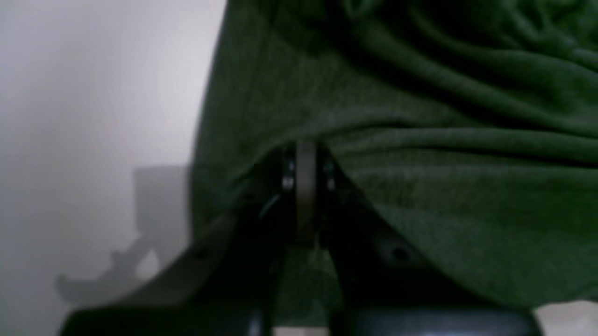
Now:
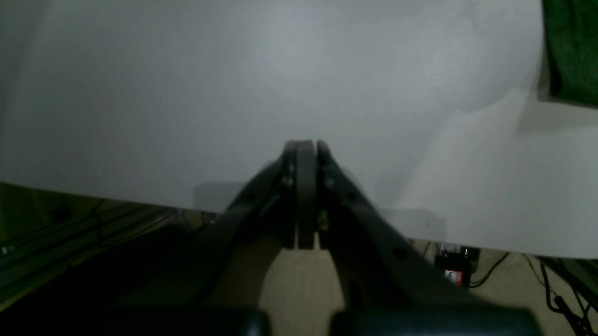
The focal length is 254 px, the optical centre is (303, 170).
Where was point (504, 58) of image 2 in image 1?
out of view
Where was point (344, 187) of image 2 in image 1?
on the gripper
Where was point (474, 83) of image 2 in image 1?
out of view
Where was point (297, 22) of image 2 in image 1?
out of view
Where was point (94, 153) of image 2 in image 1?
out of view
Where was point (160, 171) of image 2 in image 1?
out of view
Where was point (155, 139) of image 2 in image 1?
out of view
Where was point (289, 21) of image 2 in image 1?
out of view
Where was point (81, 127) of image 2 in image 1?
out of view
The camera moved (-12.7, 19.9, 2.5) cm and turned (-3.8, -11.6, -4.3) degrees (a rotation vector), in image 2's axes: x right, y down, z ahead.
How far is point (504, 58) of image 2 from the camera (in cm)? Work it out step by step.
Same point in image 1: out of view, so can't triangulate
Depth ≈ 13.7 cm
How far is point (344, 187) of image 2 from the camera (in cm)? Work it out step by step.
Same point in image 1: it moves with the camera, so can't triangulate
Depth ≈ 8.7 cm
